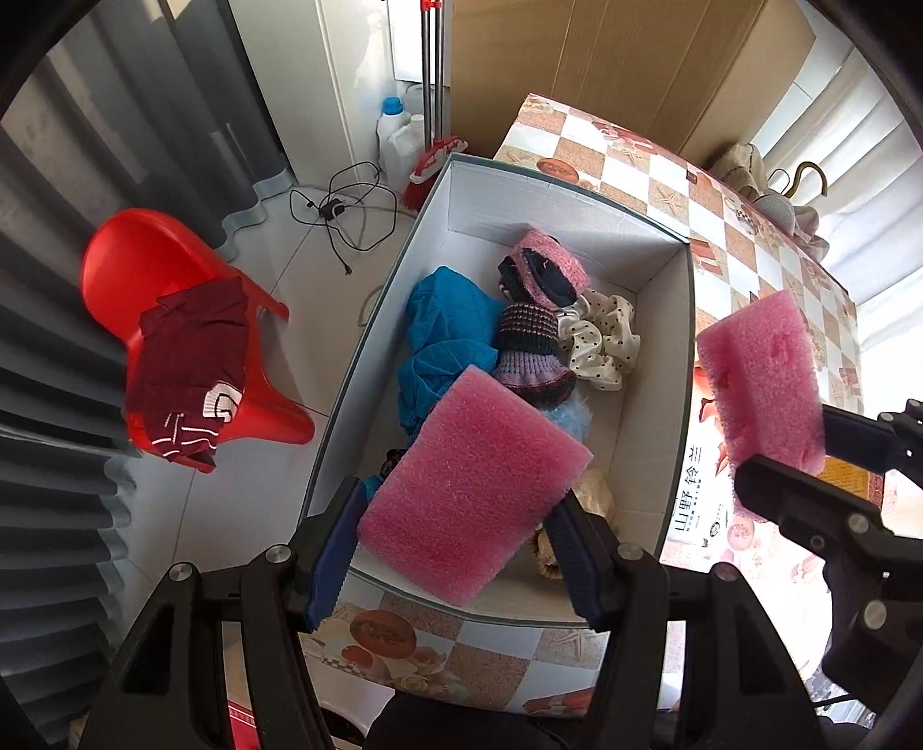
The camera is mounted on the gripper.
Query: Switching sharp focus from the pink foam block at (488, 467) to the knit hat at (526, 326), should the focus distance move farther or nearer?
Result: farther
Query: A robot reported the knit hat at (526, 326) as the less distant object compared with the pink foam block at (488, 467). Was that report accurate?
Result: no
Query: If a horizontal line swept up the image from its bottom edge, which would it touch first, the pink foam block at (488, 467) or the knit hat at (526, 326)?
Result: the pink foam block
